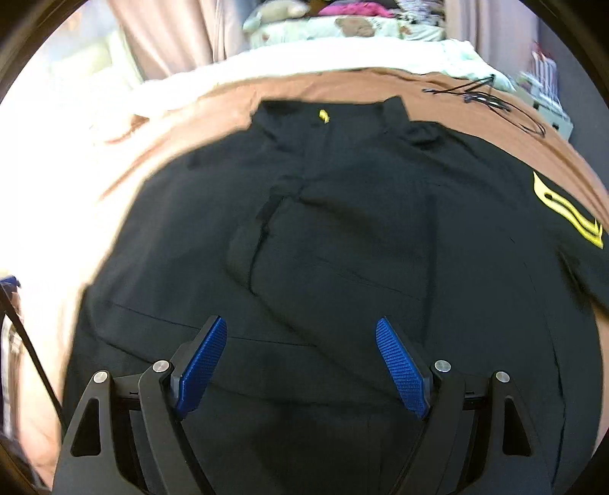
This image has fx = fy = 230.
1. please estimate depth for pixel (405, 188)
Maybe 18.5cm.
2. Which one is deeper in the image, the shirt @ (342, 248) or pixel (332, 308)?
The shirt @ (342, 248), I'd say.
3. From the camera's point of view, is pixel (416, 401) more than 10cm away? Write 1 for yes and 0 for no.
0
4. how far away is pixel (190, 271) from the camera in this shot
Estimated at 17.8cm.
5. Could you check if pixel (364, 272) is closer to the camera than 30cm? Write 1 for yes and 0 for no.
1
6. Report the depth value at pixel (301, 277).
Around 15.7cm.
